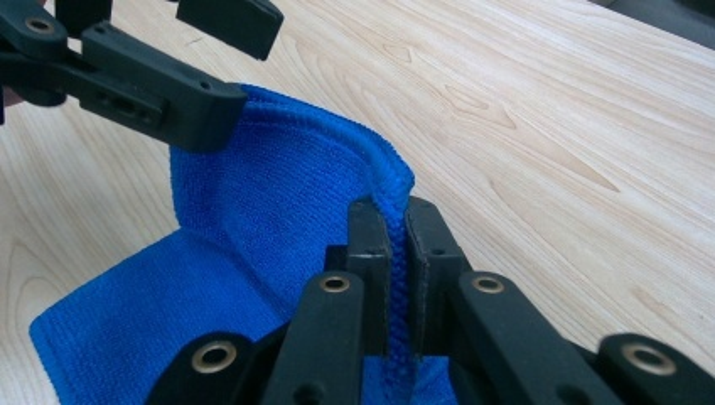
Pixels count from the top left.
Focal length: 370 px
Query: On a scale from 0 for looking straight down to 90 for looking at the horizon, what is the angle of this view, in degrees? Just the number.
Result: 34
